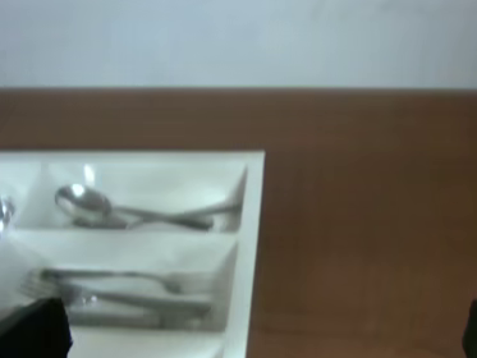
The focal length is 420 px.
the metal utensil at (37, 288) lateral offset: 23.0 cm to the left
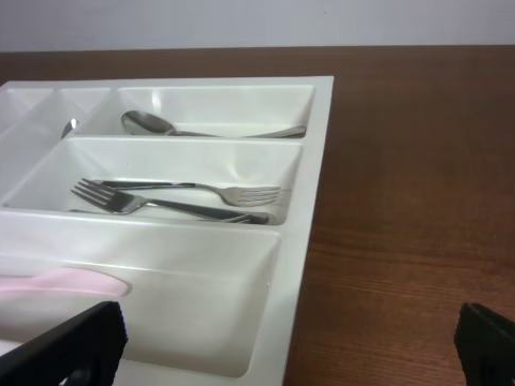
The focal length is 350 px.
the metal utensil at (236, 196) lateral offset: 4.9 cm to the left
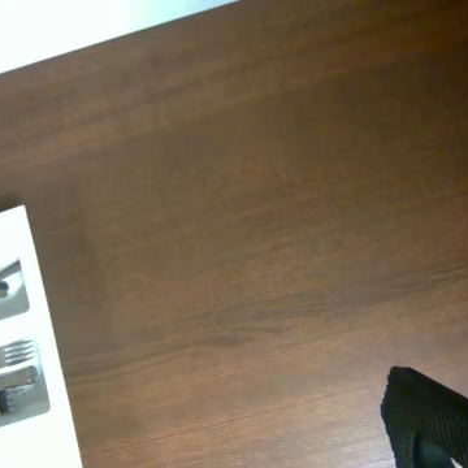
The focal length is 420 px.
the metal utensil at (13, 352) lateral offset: 18.6 cm to the left
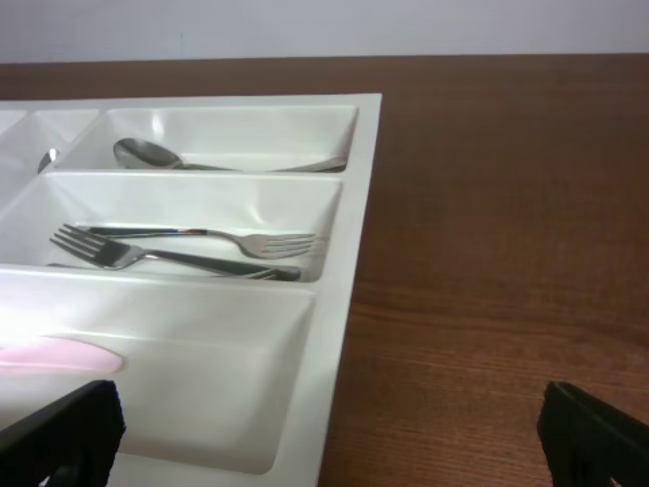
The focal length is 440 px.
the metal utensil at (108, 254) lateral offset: 16.7 cm to the left
